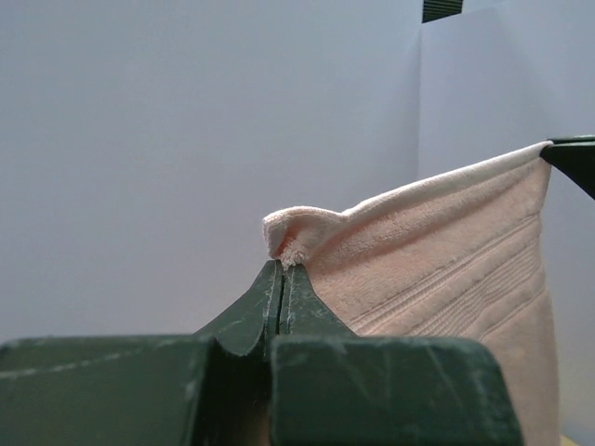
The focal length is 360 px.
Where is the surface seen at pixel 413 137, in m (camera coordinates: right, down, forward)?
(0.290, -0.234, 0.930)

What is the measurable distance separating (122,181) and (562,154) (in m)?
0.586

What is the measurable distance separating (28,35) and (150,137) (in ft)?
0.646

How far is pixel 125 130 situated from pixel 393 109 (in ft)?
1.975

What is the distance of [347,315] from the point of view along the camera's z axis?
0.577ft

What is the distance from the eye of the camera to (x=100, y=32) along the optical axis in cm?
53.2

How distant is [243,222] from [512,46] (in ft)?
2.181

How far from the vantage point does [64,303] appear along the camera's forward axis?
0.589 metres

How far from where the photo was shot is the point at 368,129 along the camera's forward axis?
33.21 inches

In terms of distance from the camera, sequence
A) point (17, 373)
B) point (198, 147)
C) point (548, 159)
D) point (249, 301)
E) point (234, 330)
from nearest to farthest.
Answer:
point (17, 373), point (234, 330), point (249, 301), point (548, 159), point (198, 147)

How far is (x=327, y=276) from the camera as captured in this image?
17.1cm

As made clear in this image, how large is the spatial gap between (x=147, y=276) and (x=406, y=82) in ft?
2.423

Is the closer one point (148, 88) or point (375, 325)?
point (375, 325)

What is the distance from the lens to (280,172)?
740 millimetres

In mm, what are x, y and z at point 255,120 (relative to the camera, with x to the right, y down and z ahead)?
(-85, -205, 690)

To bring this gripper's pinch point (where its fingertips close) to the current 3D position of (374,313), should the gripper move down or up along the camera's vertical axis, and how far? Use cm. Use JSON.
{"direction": "down", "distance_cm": 2.8}

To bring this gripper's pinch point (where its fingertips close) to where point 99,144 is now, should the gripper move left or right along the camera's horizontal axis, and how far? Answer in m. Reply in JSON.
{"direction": "left", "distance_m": 0.304}

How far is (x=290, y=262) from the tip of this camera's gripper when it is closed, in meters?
0.005

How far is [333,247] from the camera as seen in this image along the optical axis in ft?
0.556

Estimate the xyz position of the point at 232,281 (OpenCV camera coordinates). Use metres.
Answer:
(-0.136, 0.107, 0.738)

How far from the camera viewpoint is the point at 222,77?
2.101 feet

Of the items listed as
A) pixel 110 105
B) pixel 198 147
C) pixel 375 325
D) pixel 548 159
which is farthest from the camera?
pixel 198 147

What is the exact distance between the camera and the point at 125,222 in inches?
23.67

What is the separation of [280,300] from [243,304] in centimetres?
1.1

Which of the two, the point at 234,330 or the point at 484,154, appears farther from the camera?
the point at 484,154

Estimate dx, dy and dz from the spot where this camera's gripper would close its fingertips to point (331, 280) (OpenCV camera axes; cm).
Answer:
(2.1, 0.8, 2.3)
